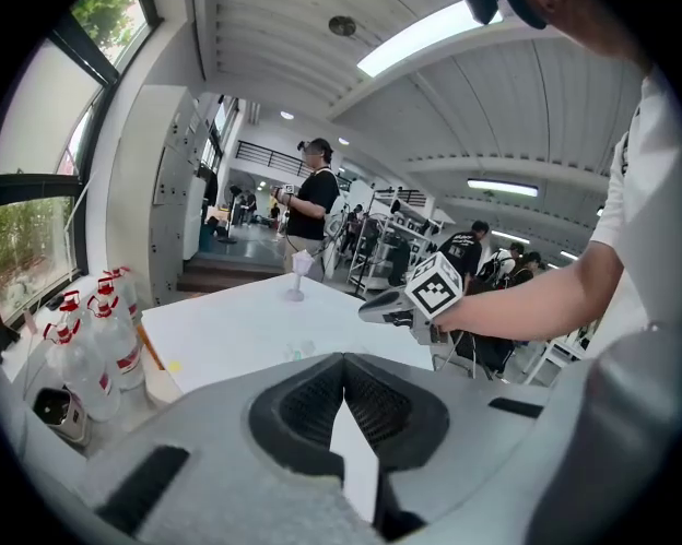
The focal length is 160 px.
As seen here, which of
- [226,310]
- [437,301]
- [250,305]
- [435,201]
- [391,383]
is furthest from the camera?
[435,201]

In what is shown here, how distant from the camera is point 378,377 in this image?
72 mm

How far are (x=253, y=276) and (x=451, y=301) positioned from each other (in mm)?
2405

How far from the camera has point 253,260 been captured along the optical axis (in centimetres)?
253.3

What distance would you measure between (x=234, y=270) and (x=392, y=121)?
3.271 m

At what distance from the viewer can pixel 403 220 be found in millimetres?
3332

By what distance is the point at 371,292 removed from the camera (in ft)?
10.957

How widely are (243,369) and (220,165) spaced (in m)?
6.975

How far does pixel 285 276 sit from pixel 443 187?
175.81 inches

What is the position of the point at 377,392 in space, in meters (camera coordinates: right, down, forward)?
(0.018, 0.058, 0.069)

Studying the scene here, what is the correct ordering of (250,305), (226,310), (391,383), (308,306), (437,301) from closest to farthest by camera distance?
(391,383), (437,301), (226,310), (250,305), (308,306)

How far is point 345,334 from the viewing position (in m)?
0.492

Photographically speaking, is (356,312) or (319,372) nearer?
(319,372)

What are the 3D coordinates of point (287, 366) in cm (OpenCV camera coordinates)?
(-2.9, 5.1, 8.0)

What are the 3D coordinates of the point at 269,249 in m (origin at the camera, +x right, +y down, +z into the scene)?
(-1.564, -0.502, 3.421)

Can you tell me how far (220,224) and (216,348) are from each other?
163.02 inches

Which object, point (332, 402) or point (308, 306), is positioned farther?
point (308, 306)

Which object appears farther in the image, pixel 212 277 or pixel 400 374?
pixel 212 277

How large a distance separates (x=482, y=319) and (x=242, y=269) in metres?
2.532

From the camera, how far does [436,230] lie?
12.189 feet

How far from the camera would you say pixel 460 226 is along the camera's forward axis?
4433 mm

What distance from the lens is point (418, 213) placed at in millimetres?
3104

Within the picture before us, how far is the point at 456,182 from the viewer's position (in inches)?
118.59
